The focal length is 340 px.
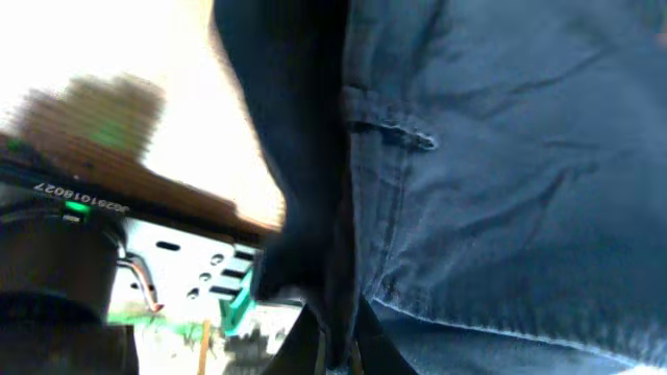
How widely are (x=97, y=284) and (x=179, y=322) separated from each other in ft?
0.246

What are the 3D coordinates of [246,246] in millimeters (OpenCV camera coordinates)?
(-67, 44, 257)

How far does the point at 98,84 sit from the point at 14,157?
64mm

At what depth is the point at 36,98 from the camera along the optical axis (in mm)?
174

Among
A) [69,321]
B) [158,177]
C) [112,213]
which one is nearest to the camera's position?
[69,321]

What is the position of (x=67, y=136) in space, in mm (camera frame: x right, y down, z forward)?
(-151, -29, 189)

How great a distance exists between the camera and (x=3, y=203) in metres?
0.167

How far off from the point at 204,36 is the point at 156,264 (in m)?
0.144

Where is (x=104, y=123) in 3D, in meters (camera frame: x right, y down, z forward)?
(-0.132, -0.037, 0.192)

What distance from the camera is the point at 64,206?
18.1 centimetres

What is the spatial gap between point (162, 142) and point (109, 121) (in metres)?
0.029

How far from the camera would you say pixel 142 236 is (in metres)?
0.208

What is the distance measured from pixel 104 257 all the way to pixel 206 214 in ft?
0.232

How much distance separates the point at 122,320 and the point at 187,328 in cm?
4.5

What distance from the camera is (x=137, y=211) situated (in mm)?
205

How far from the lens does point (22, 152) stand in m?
0.186

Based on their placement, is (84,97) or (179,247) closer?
(84,97)

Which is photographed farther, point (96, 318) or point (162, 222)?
point (162, 222)

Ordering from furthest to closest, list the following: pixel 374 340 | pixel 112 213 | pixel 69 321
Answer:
pixel 112 213
pixel 69 321
pixel 374 340

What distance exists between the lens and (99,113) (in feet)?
0.617

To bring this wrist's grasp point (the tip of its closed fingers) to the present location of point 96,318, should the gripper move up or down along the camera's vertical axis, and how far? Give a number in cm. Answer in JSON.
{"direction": "down", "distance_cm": 3.8}

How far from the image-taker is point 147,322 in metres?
0.235

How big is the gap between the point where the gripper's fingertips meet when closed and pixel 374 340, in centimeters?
3.2

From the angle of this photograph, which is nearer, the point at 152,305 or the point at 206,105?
the point at 206,105

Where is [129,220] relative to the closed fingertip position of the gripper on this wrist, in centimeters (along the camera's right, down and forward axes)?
(-12.1, -1.5, 10.4)

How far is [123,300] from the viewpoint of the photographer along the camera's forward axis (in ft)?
0.717

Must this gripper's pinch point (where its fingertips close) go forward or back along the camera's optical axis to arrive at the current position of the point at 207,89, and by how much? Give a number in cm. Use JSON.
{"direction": "forward", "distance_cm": 10.7}
